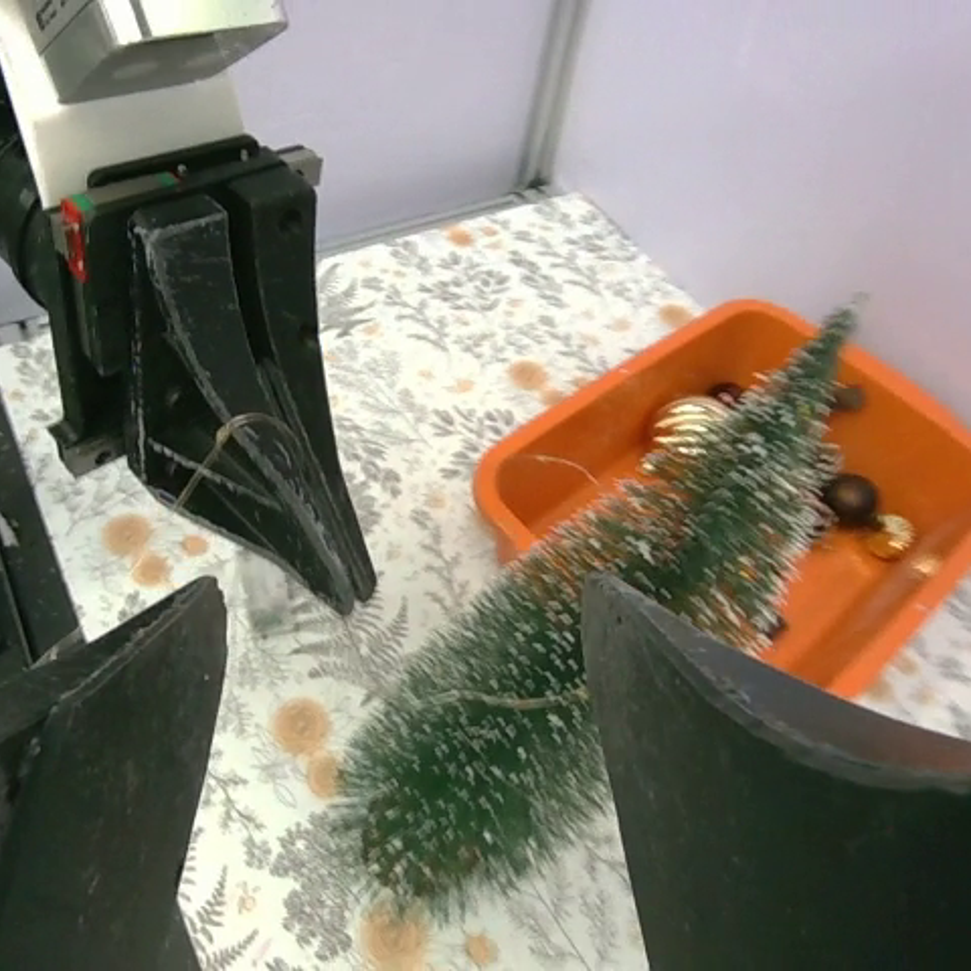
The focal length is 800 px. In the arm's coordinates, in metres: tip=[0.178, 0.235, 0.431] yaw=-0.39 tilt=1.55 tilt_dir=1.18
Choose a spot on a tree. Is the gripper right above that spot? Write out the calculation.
Tree: at (474, 779)
Going straight down, the gripper lands at: (356, 964)
Offset right in the picture ≈ 0.043 m
Offset up in the picture ≈ 0.035 m
Picture right, in the arm's axes = (cos(yaw), sin(yaw)) = (cos(-0.39), sin(-0.39)) = (0.925, -0.380)
Picture up, in the arm's axes = (-sin(yaw), cos(yaw)) = (0.380, 0.925)
Move = offset right × picture right + offset up × picture up = 0.043 × (0.925, -0.380) + 0.035 × (0.380, 0.925) = (0.053, 0.016) m
Goal = tip + move = (0.178, 0.235) + (0.053, 0.016) = (0.231, 0.251) m
Length of the move = √(0.053² + 0.016²) = 0.055 m
Lined up (within 0.02 m)? 0.055 ≥ 0.02, so no
